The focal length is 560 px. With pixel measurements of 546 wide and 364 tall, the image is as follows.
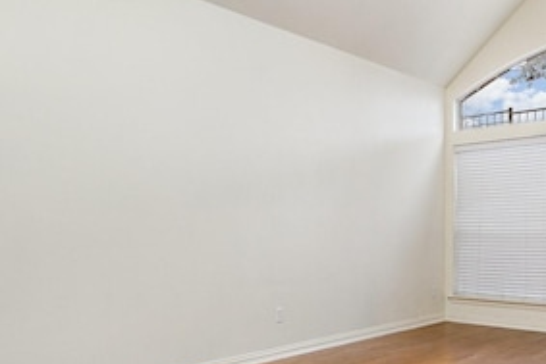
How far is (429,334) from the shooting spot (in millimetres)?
5555

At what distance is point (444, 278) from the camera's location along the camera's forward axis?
6.44 metres

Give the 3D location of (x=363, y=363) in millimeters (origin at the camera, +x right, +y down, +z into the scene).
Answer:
(741, 1472, 4369)

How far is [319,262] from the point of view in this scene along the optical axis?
5028mm

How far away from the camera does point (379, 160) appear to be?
18.8ft

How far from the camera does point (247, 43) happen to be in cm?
465

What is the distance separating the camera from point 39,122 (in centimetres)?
347

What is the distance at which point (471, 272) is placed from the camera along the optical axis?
6264 mm

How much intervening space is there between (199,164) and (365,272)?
217cm

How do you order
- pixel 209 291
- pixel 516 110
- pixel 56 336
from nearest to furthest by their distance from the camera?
pixel 56 336 → pixel 209 291 → pixel 516 110

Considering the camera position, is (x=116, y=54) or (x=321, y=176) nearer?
(x=116, y=54)

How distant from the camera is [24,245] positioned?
10.9ft

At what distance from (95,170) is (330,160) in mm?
2289

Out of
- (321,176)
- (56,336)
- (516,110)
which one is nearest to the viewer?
(56,336)

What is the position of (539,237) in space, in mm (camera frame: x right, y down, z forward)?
(2818, 598, 5717)

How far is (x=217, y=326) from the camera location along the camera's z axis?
423cm

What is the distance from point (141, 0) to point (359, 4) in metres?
1.91

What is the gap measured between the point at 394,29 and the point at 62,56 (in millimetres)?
3097

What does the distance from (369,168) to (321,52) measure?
1.21 metres

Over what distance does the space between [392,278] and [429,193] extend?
116cm

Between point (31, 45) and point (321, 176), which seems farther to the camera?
point (321, 176)

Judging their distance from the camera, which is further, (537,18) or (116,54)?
(537,18)

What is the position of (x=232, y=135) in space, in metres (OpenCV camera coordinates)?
(-0.30, -0.34, 4.47)
